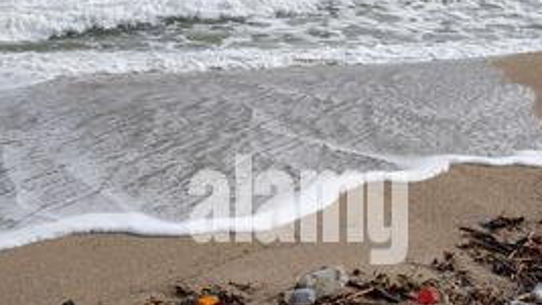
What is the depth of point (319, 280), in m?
4.03
